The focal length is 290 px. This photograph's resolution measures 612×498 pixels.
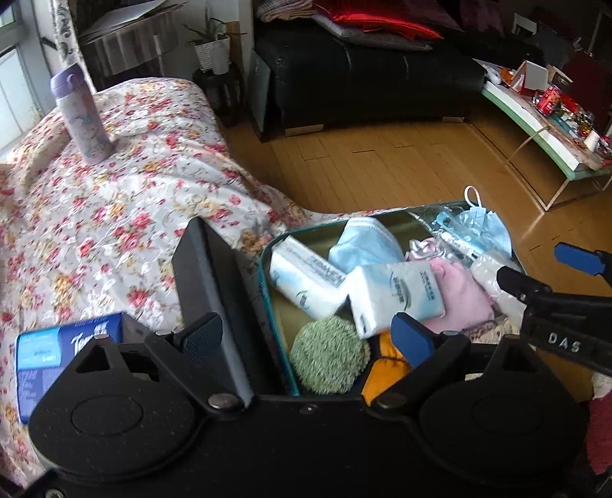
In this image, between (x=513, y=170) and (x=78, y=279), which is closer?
(x=78, y=279)

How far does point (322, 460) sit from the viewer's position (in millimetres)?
43

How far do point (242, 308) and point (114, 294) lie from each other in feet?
0.516

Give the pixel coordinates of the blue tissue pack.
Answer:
(57, 349)

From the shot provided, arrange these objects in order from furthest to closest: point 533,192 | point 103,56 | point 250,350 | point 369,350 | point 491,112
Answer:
1. point 491,112
2. point 533,192
3. point 103,56
4. point 369,350
5. point 250,350

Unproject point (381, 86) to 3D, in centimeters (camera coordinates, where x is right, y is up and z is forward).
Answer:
(26.5, 59.4, 89.2)

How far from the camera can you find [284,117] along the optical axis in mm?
933

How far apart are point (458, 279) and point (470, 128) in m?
1.314

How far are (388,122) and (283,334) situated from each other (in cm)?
112.9

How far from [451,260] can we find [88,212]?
1.498 ft

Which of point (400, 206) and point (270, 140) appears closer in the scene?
point (400, 206)

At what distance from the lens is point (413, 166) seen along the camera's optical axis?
0.957 m

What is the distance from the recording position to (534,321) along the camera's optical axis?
11.7cm

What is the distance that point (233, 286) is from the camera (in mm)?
227

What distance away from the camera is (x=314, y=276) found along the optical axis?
0.741 ft

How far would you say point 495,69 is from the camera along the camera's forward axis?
1058 millimetres

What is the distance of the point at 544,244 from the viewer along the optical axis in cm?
79.3

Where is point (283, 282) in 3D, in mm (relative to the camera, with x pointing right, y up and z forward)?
(-21, -27, 242)
